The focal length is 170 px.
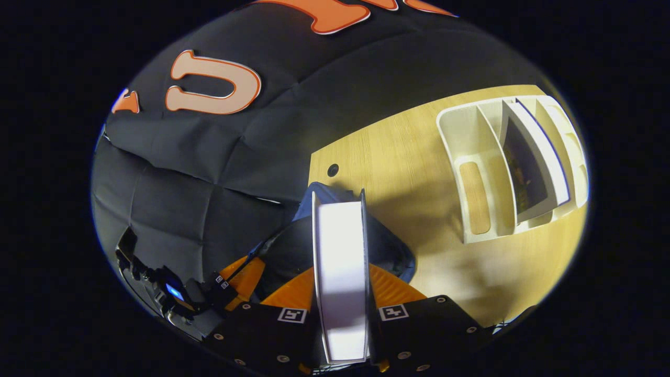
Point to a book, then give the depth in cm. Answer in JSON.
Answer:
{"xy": [339, 272], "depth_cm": 10.6}

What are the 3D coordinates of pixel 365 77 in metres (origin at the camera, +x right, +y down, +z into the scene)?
(0.071, -0.322, 0.318)

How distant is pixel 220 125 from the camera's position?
407 mm

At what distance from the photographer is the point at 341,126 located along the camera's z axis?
55.6 cm

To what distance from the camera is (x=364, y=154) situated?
562 mm

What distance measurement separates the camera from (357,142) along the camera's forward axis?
23.45 inches

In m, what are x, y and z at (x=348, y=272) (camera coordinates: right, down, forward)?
(0.009, 0.063, 0.106)

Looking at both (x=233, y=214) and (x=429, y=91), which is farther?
(x=233, y=214)

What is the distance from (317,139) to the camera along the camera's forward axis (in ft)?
2.035

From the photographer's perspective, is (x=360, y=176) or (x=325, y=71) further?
(x=360, y=176)

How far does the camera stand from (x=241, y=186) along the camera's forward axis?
0.632m

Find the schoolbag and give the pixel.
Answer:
[390,251]

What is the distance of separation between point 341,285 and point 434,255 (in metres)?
0.365

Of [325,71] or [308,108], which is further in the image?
[308,108]

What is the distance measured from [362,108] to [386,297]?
20.96 inches

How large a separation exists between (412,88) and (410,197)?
0.358 meters

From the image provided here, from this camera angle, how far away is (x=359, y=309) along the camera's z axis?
9.1 centimetres

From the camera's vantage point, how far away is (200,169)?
465mm

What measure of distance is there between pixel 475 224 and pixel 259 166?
77.1 cm
